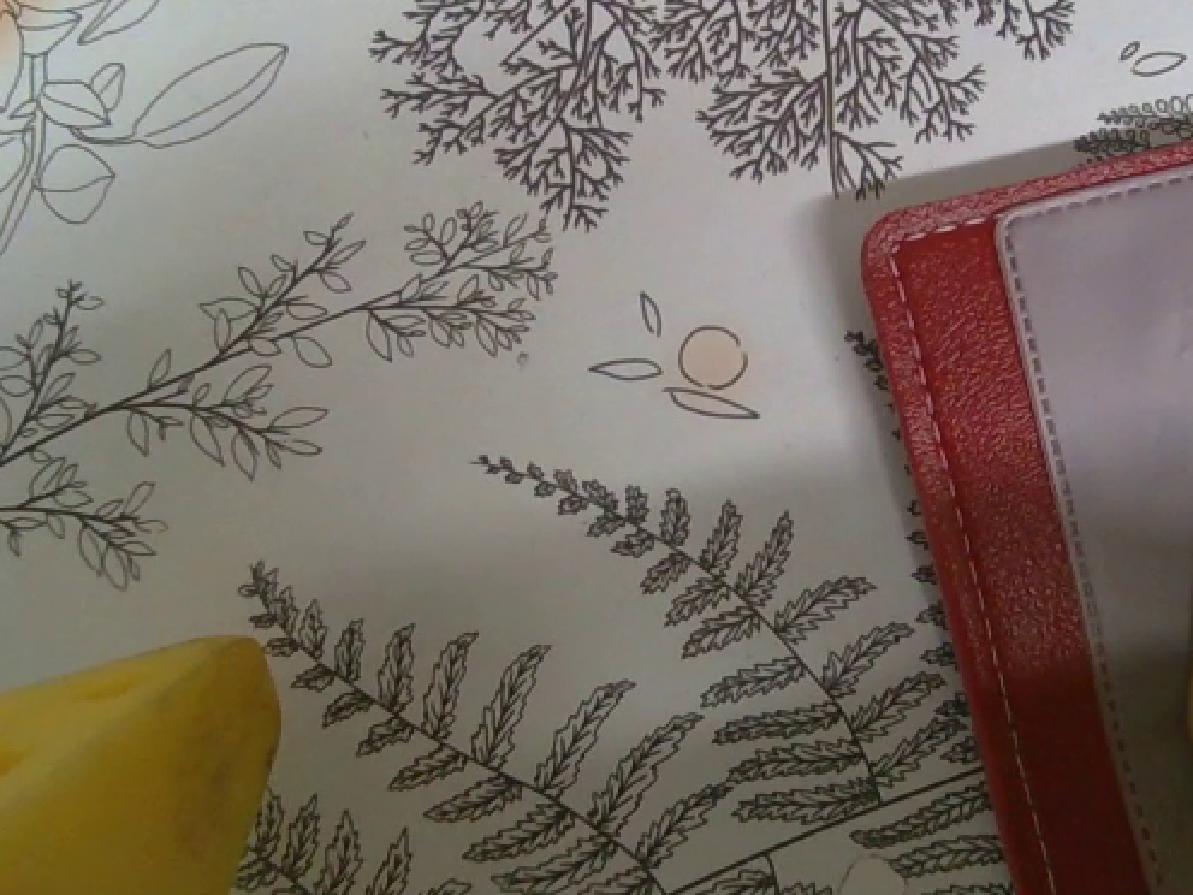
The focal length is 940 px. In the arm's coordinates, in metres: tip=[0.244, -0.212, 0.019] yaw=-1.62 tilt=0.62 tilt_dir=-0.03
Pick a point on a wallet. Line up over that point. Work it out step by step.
Wallet: pixel (1182, 366)
Where the gripper would land: (736, 661)
Gap right in the image ≈ 0.050 m
Gap up in the image ≈ 0.031 m
Image right, in the arm's axes = (cos(yaw), sin(yaw)) = (cos(-1.62), sin(-1.62)) = (-0.049, -0.999)
Image up, in the arm's axes = (-sin(yaw), cos(yaw)) = (0.999, -0.049)
Move = gap right × image right + gap up × image up = 0.050 × (-0.049, -0.999) + 0.031 × (0.999, -0.049) = (0.029, -0.051) m
New position = tip + move = (0.244, -0.212) + (0.029, -0.051) = (0.273, -0.263) m
Distance to move = √(0.029² + (-0.051)²) = 0.059 m
Already lined up (within 0.02 m)? 0.059 ≥ 0.02, so no
